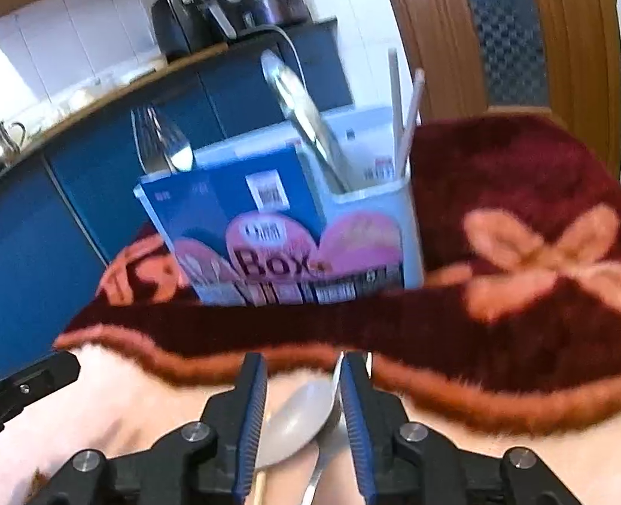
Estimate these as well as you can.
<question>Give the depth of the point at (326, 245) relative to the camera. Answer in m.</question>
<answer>I'd say 0.23 m.</answer>
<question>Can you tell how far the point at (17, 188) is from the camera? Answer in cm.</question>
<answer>53 cm from the camera.</answer>
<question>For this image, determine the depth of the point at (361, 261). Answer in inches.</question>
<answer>Depth: 9 in.</answer>
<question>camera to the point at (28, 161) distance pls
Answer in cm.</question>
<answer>55 cm, roughly.</answer>
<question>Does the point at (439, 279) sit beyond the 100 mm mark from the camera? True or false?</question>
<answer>True</answer>
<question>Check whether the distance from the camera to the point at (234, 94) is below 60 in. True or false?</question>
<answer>True</answer>
